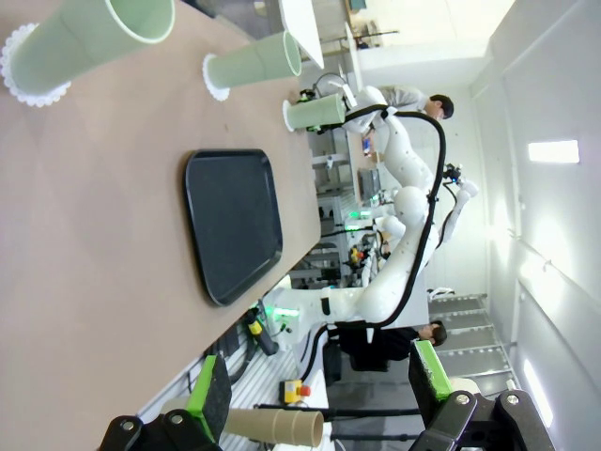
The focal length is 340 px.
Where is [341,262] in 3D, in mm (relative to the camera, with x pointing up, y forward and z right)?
(-246, 2630, 325)

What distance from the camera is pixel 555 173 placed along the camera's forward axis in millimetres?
2601

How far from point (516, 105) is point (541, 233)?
1488 millimetres

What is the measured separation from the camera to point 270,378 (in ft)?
3.43

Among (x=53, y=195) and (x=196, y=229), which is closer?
(x=53, y=195)

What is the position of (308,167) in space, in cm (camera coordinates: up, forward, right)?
(21.5, 115.1, 3.1)

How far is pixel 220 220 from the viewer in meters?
0.59

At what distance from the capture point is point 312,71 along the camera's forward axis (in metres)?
3.90

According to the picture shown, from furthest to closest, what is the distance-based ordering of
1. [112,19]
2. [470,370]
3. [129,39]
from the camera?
[470,370] > [129,39] > [112,19]

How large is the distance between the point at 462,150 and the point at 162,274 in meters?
5.25

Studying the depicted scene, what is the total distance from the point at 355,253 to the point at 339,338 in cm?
84.1

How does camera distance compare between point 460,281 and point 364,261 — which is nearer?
point 364,261

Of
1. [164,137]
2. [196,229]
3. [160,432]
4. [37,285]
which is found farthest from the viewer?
[196,229]

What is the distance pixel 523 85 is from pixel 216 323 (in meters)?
3.93

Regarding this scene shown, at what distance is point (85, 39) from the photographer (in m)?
0.19

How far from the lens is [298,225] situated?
1.00 metres

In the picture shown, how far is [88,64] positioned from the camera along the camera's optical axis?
22.3cm

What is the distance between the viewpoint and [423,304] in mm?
2379

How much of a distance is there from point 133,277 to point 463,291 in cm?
569.9

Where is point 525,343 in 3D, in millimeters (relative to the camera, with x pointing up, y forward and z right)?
(-1348, 3310, 2708)

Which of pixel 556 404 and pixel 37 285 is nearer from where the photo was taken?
pixel 37 285

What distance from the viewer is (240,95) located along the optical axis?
709 millimetres

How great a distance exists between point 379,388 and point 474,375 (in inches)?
46.46
